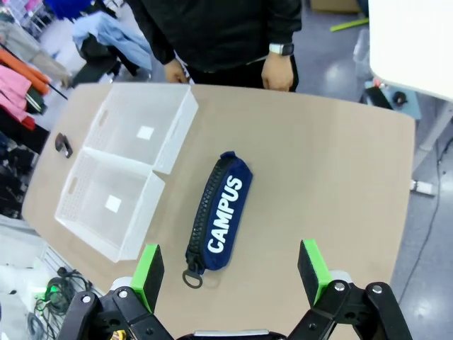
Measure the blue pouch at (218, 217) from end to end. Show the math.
Actual size ≈ 25.1 cm
Edge pixels: (199, 287), (235, 155)
Apparent size = √((235 - 199)² + (287 - 155)²) = 137 px
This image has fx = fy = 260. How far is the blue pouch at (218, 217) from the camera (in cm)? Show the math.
Distance = focal length × actual size / apparent size = 260 × 25.1 / 137 = 47.6 cm
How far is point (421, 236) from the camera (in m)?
1.07
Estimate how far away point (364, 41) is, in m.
1.47
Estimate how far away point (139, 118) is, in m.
0.70
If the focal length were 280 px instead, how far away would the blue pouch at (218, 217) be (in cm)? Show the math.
Distance = focal length × actual size / apparent size = 280 × 25.1 / 137 = 51.3 cm
